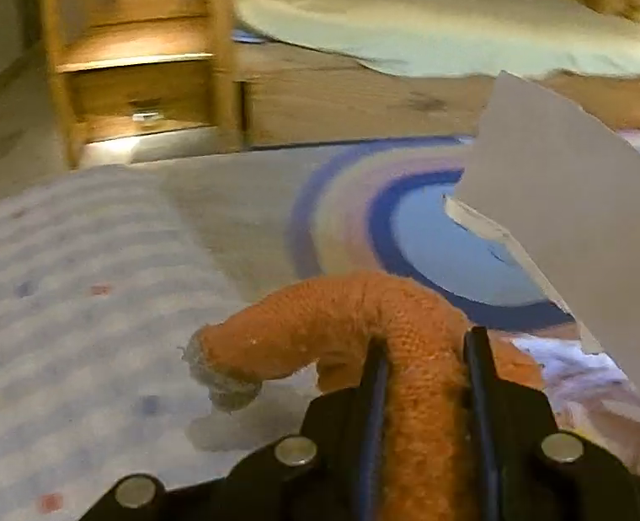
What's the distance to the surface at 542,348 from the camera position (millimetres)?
457
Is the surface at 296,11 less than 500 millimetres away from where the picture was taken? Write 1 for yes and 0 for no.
0
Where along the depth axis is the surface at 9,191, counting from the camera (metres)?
1.223
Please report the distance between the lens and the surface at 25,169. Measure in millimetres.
1311
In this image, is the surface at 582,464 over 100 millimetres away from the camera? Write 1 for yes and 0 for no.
0
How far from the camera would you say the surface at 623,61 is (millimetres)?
1295
